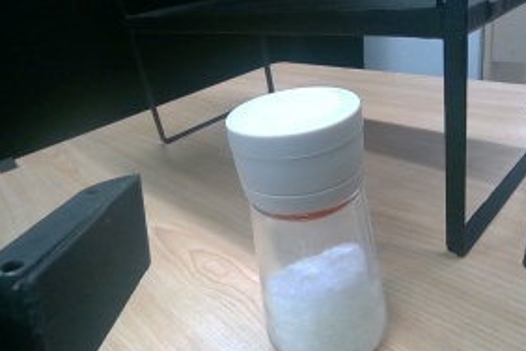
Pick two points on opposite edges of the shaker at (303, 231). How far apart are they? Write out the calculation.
Real size: about 5.2 cm
Endpoints: (254, 237), (371, 223)
Size in pixels = sqrt((371 - 254)^2 + (237 - 223)^2) = 118 px
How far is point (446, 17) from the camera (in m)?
0.200
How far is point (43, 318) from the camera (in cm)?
6.7
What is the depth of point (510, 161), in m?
0.354
